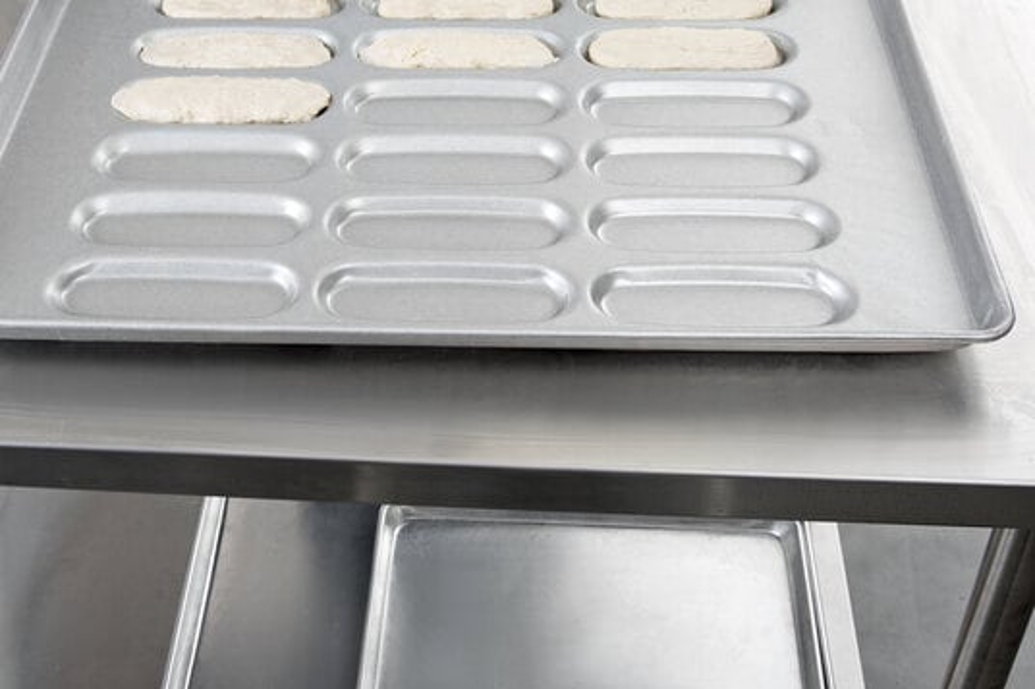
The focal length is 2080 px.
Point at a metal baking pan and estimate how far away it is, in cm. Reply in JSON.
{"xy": [472, 170], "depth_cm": 141.1}
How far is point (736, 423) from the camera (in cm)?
126.3
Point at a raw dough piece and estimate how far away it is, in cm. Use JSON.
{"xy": [221, 99], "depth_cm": 147.5}
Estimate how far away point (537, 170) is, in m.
1.412
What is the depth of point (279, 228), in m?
1.374
